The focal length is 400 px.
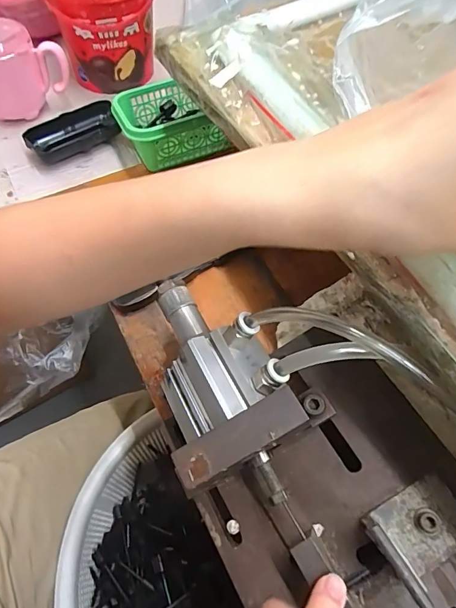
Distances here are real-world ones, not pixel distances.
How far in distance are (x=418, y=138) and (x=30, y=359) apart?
657mm

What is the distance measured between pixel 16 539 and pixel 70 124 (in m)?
0.45

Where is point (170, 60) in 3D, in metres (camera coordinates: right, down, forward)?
(-0.050, -0.207, 0.327)

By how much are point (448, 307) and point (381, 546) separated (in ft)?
0.38

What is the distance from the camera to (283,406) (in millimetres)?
202

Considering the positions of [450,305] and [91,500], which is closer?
[450,305]

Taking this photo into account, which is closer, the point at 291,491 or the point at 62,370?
the point at 291,491

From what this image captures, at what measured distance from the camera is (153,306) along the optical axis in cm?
34.9

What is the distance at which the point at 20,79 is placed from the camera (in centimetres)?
42.1

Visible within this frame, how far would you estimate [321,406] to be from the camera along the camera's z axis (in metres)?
0.24

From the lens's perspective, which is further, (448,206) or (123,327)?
(123,327)

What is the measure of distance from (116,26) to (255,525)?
1.664 feet

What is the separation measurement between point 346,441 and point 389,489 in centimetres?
3.3

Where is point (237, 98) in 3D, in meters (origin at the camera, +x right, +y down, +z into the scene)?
(0.006, -0.148, 0.280)

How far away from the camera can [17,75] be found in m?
0.41

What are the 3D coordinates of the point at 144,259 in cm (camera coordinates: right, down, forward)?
(-3.8, -2.0, 17.5)

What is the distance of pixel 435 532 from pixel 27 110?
1.822ft

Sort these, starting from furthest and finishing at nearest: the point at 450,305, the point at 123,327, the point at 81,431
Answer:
the point at 81,431 > the point at 123,327 > the point at 450,305

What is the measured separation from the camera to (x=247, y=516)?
0.25m

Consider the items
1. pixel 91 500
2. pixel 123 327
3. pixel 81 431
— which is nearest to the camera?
pixel 123 327

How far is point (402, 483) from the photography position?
0.24 metres

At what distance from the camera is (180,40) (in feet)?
1.04

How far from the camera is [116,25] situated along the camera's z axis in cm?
42.9
